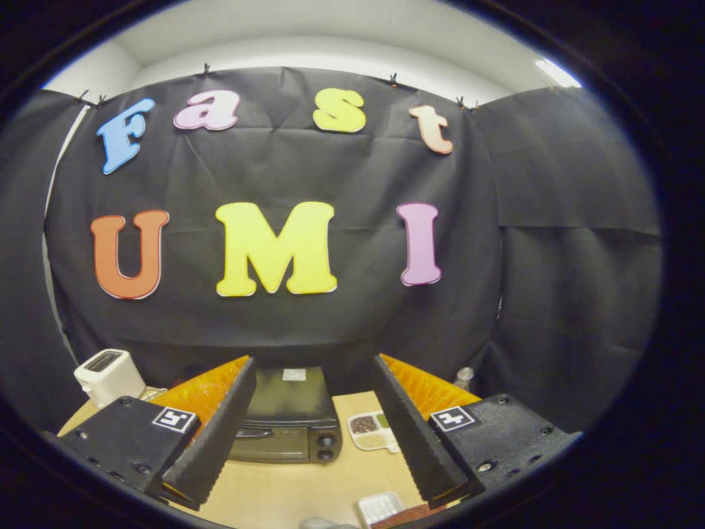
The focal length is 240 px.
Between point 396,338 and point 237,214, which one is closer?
point 237,214

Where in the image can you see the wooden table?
(288,493)

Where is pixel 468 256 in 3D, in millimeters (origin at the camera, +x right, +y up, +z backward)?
(468, 39, -862)

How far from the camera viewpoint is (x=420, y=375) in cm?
11.6

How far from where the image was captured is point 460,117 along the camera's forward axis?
86.3 cm

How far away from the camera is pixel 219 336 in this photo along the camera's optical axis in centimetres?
59.6

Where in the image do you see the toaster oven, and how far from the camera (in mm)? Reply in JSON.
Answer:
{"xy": [288, 418], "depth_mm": 311}

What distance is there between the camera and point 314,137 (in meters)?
0.675

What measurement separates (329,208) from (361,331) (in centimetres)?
45.6

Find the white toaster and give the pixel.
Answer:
(108, 374)

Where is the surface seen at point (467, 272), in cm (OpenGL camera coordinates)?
(45.9, -3.2, -85.9)

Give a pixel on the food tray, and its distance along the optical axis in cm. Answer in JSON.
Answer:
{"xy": [374, 430], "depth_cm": 45.5}

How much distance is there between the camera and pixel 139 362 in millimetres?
474

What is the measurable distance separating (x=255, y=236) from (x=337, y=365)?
532 millimetres

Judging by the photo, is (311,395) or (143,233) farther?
(143,233)

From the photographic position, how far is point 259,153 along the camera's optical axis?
2.053 feet

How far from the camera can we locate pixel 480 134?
2.866 ft

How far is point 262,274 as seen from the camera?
65.2 cm

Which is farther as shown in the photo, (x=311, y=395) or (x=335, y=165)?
(x=335, y=165)

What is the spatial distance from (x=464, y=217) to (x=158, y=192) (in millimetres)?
1106

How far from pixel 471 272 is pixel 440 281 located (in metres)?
0.167

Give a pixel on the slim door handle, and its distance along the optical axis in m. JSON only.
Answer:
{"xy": [251, 434], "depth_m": 0.250}

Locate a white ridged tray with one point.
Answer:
(381, 508)
